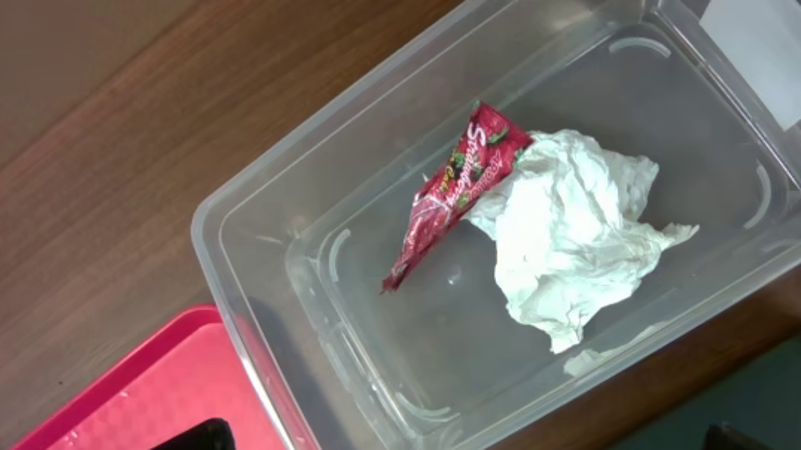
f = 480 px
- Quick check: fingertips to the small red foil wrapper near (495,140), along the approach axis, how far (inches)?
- 9.0 in
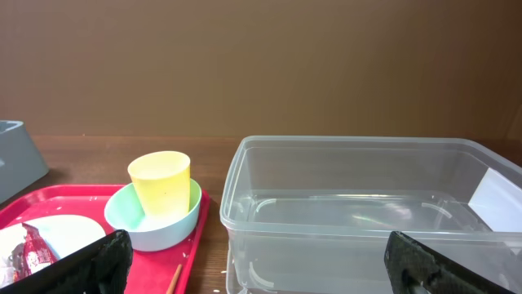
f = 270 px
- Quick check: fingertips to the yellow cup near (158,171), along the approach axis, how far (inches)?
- 8.7 in
